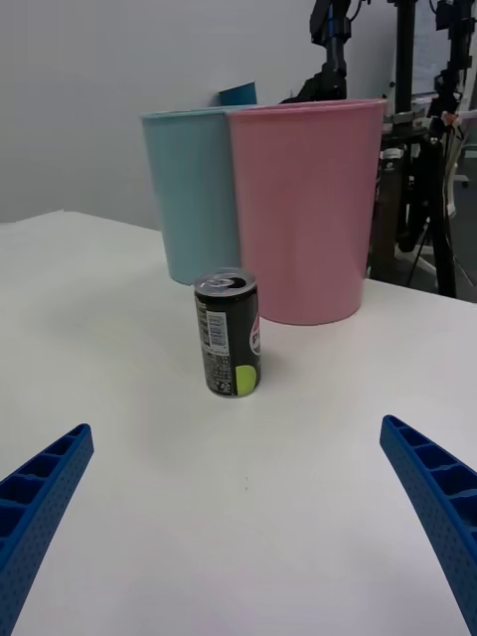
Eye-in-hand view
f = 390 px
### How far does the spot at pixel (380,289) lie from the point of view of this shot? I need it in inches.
The depth is 20.1in.

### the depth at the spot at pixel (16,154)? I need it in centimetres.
Somewhere near 134.8cm.

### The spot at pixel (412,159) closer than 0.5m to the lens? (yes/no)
no

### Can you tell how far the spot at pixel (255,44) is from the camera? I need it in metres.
It's 2.066m away.

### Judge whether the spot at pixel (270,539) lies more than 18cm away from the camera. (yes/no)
yes

